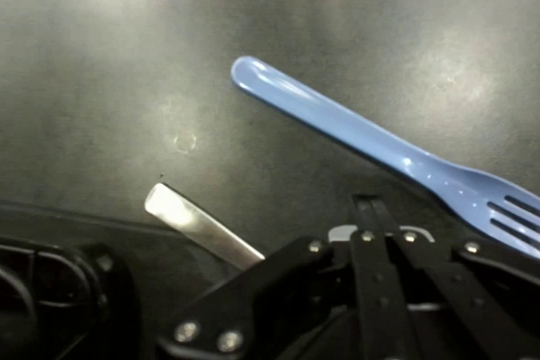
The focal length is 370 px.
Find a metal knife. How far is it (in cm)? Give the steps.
Position in the image: (202, 225)
Endpoints: (195, 242), (212, 216)
Size in the image = √((212 − 195)² + (242 − 216)²) = 31 px
Actual size ≈ 1.8 cm
Depth = focal length × actual size / size in the image = 370 × 1.8 / 31 = 21.5 cm
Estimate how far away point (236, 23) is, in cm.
20.0
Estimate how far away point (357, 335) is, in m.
0.080
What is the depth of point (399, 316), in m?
0.082
